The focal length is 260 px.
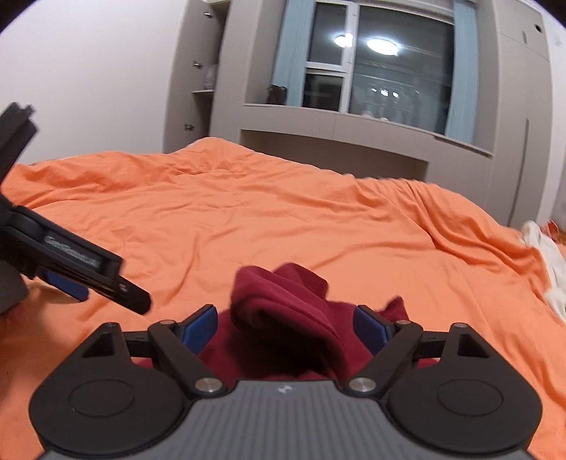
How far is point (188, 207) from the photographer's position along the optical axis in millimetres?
714

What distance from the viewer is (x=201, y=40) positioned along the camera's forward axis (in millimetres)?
1690

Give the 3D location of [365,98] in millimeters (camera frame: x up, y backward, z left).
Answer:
(1412, -2160, -773)

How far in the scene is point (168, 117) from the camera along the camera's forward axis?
5.807 ft

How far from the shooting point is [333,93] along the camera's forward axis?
218.3cm

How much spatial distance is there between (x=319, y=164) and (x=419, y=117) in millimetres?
1190

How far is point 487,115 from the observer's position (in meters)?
1.373

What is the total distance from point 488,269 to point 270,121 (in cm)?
167.6

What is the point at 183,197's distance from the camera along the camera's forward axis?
782 millimetres

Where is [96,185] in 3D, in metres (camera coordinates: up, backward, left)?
(0.190, -0.651, 0.592)

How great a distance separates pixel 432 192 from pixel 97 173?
1.104m

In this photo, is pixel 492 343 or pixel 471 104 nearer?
pixel 492 343

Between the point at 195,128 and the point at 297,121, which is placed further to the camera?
the point at 195,128

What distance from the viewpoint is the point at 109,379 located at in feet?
0.161

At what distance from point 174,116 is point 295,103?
105.2 centimetres

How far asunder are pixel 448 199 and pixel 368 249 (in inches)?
16.29

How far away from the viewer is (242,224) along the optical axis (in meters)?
0.640

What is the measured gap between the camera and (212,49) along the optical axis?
1.860 m

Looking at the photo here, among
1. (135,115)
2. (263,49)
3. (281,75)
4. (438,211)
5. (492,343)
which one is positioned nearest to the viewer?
(492,343)

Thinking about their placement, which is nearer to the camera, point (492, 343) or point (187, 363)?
point (187, 363)

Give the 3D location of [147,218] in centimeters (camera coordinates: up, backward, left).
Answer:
(6.5, -56.7, 32.9)

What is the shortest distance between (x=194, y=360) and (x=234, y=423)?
0.028 metres

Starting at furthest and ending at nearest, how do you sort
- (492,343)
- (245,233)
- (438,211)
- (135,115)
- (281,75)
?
(281,75)
(135,115)
(438,211)
(245,233)
(492,343)
